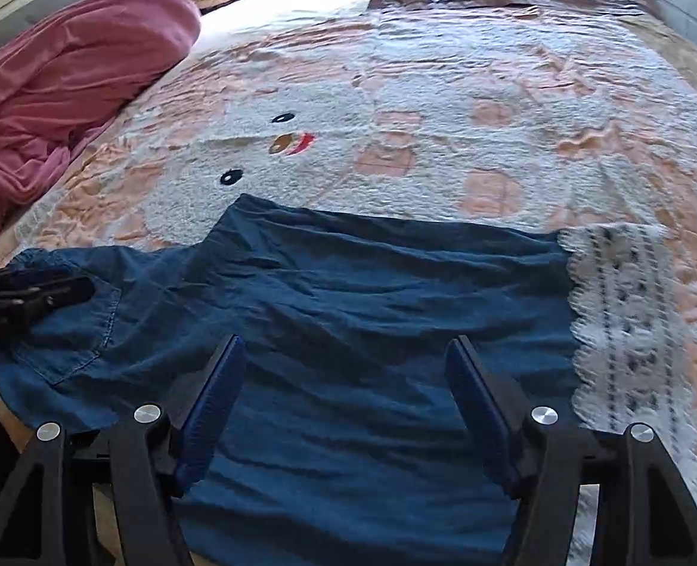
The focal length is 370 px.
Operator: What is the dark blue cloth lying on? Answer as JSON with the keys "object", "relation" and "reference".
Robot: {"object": "dark blue cloth", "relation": "on", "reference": "white and peach patterned cover"}
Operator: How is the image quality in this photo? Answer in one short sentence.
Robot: The image is a little soft, but the main things are easy to make out.
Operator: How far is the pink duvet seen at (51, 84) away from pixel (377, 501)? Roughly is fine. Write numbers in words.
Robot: ninety-five centimetres
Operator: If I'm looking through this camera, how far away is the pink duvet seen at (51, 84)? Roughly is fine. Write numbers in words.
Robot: fifty-three centimetres
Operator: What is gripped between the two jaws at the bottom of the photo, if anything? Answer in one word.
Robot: Nothing
